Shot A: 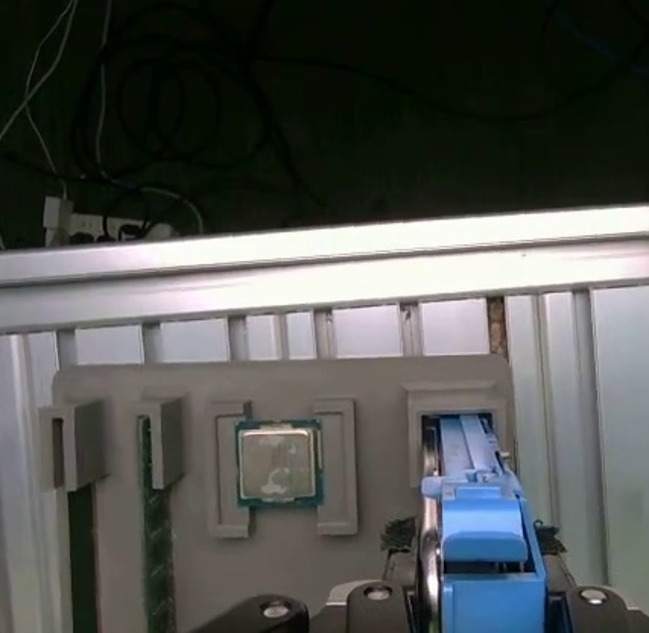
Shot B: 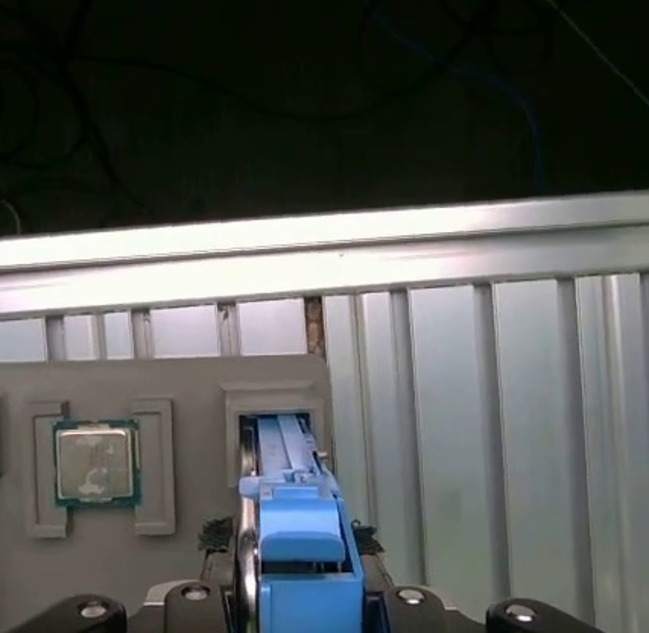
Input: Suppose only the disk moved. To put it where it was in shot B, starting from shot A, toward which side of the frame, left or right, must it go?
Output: left
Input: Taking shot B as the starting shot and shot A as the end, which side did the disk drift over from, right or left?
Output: left
